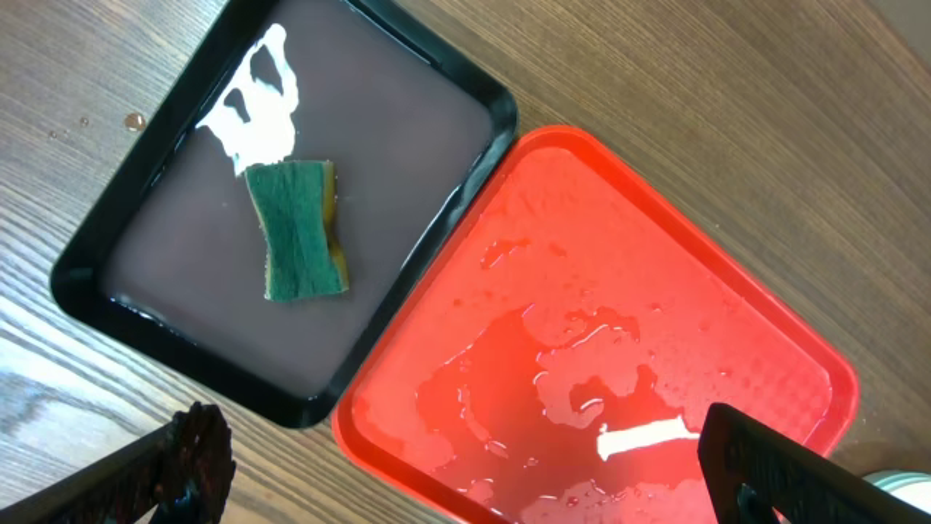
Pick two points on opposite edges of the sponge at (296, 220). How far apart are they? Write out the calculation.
True size ≈ 8.9 cm
Edge pixels: (288, 161), (307, 297)
Size in pixels = √((307 − 288)² + (297 − 161)²) = 137 px
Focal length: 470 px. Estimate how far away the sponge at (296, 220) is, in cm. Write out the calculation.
Depth = focal length × true size / size in pixels = 470 × 8.9 / 137 = 30.5 cm
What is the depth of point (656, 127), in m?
0.377
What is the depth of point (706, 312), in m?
0.402
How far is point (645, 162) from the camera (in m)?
0.379
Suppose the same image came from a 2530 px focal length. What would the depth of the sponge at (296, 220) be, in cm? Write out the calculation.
Depth = focal length × true size / size in pixels = 2530 × 8.9 / 137 = 164.4 cm
